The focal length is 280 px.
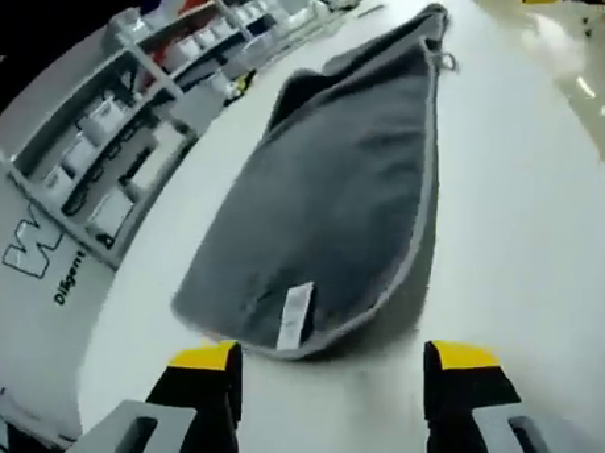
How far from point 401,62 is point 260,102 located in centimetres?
57.2

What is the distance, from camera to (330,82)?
18.12 inches

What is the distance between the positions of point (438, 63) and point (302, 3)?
5613 millimetres

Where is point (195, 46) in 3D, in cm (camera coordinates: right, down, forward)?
(-125.1, -198.2, 249.7)

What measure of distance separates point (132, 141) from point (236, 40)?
2.267 meters

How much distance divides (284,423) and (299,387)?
0.031 m

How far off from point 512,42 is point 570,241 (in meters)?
0.310

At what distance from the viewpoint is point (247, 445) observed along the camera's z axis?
0.167 m

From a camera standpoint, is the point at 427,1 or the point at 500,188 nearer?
the point at 500,188

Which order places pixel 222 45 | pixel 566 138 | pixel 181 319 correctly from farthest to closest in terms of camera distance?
pixel 222 45 > pixel 181 319 > pixel 566 138

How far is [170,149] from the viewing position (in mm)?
2379

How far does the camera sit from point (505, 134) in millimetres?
177

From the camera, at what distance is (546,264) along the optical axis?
112mm

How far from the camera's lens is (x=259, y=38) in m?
1.157

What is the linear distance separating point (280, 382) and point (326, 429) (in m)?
0.055

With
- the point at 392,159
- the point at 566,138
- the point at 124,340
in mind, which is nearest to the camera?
the point at 566,138

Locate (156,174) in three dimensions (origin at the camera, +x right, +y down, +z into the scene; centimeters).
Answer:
(-130.4, -45.0, 221.1)

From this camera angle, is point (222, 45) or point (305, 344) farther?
point (222, 45)

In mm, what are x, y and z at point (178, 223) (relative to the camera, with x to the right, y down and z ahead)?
(-282, -7, 593)

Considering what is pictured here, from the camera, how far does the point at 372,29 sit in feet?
2.081

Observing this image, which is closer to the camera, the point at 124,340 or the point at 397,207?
the point at 397,207

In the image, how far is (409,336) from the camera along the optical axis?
0.149m

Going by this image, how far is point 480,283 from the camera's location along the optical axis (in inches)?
5.39
